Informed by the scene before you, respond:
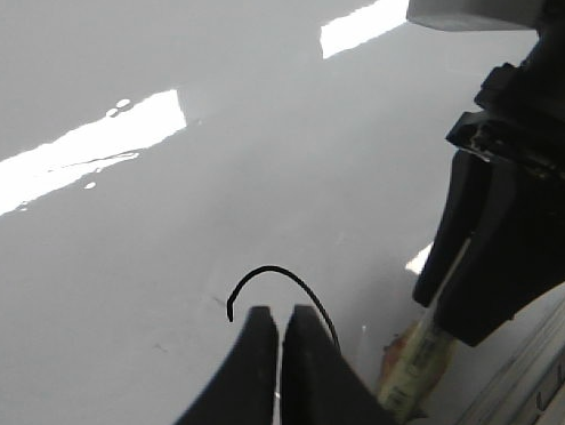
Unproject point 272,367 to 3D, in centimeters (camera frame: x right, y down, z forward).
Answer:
(-0.2, 2.4, 8.9)

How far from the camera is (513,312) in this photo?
0.226m

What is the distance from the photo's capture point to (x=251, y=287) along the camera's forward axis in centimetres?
29.0

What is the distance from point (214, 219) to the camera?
11.77 inches

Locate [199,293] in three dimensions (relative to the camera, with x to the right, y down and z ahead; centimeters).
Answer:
(-4.1, 3.9, 27.8)

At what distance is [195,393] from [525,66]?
194 millimetres

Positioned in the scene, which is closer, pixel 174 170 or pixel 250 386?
pixel 250 386

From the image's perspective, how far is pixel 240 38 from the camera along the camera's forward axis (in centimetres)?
36.9

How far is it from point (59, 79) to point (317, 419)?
0.279 metres

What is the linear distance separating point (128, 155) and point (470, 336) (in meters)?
0.189

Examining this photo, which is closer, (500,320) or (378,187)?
(500,320)

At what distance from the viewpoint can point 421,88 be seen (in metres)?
0.416

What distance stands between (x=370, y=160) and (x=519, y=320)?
0.133 m

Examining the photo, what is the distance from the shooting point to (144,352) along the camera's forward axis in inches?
10.08

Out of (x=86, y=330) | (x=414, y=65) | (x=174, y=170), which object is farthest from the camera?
(x=414, y=65)

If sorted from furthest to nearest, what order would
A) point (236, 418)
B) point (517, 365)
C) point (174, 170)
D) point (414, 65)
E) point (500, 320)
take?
point (414, 65) > point (517, 365) > point (174, 170) > point (500, 320) > point (236, 418)

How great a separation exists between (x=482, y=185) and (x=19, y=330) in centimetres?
20.3

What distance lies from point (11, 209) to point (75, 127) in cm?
5.6

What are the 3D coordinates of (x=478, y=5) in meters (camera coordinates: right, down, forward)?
(0.063, -0.067, 0.179)

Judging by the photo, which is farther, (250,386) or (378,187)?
(378,187)

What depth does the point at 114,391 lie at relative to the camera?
24.4 centimetres

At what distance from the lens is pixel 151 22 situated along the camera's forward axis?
0.347m

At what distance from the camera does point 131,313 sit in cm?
26.1
